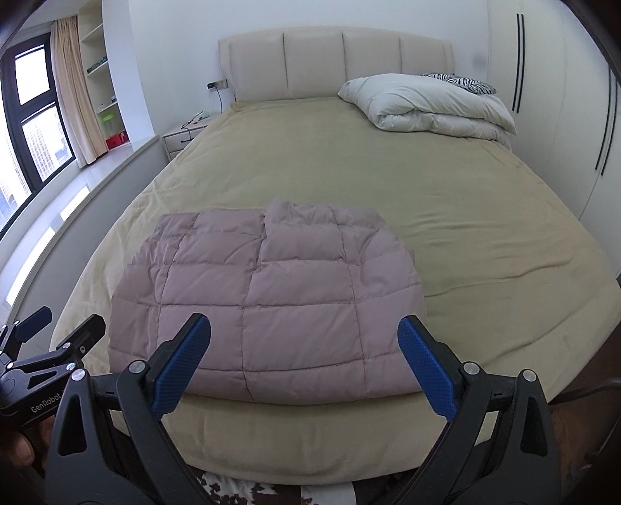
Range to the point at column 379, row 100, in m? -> ~0.87 meters
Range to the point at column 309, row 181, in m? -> ~0.65 meters
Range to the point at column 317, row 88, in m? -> ~1.48 meters
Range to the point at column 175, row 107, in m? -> ~1.74 meters
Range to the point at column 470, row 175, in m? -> ~0.65 meters
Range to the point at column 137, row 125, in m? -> ~1.61 meters
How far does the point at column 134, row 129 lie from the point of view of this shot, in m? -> ~1.64 meters
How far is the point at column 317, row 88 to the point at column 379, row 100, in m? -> ~0.87 meters
